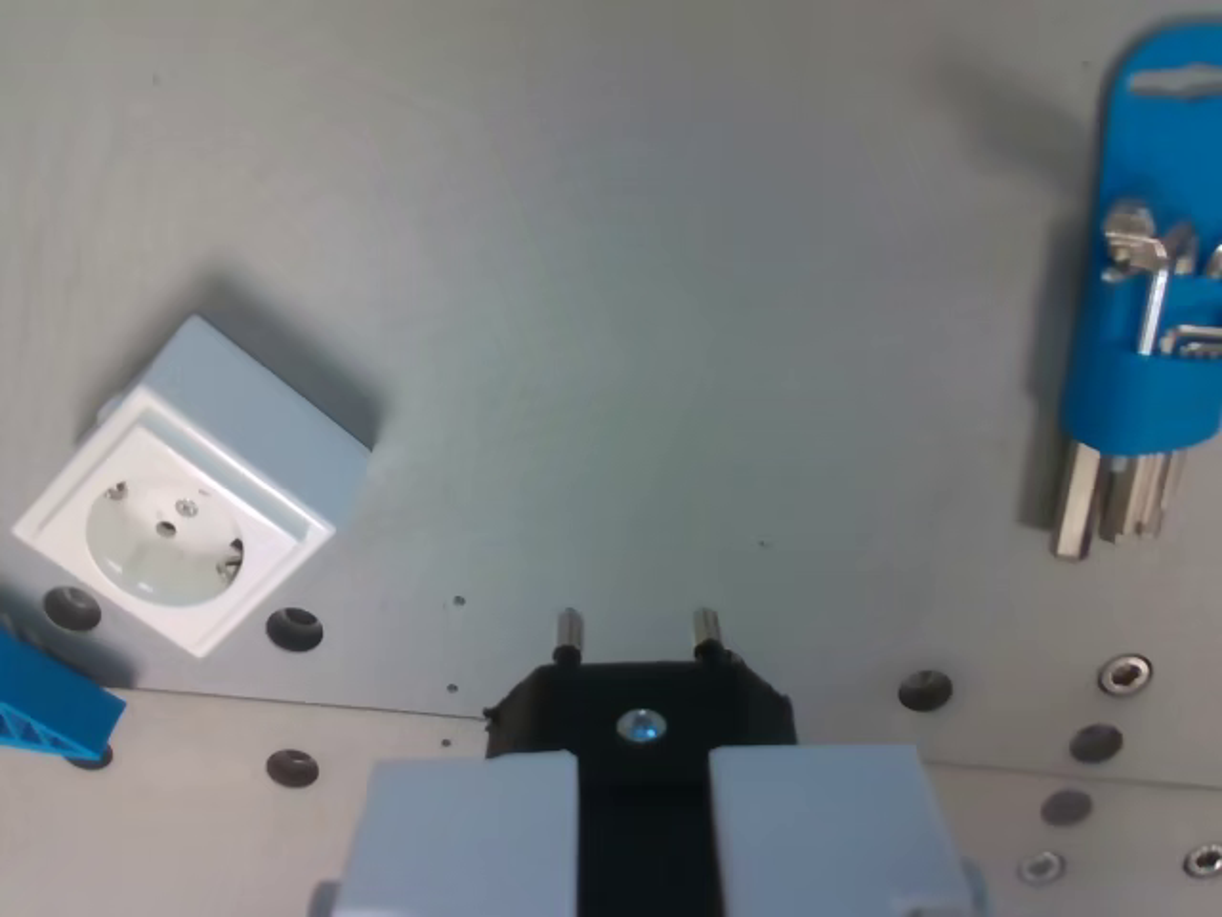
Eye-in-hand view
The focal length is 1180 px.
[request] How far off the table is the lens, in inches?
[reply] 12.2
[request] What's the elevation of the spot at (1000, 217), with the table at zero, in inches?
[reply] 0.0
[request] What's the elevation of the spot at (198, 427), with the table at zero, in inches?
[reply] 1.8
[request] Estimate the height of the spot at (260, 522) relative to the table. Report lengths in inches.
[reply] 2.0
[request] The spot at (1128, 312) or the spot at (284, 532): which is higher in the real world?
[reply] spot at (284, 532)
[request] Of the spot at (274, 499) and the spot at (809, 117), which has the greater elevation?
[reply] spot at (274, 499)
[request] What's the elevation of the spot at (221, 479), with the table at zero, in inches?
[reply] 2.0
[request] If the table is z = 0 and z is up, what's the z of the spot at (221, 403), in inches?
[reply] 1.2
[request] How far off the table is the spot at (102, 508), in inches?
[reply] 1.7
